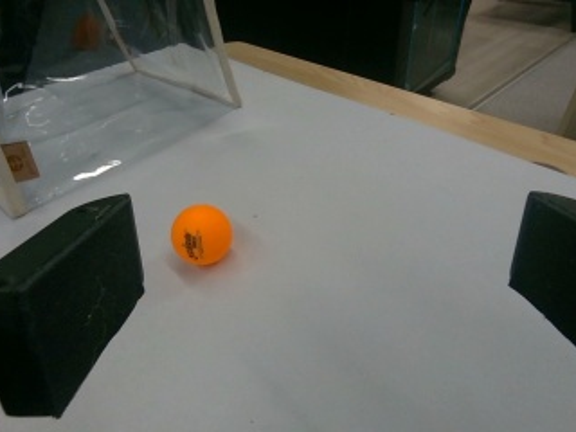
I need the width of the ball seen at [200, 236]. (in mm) 38
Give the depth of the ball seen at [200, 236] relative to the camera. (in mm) 243
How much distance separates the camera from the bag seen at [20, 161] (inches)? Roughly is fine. 12
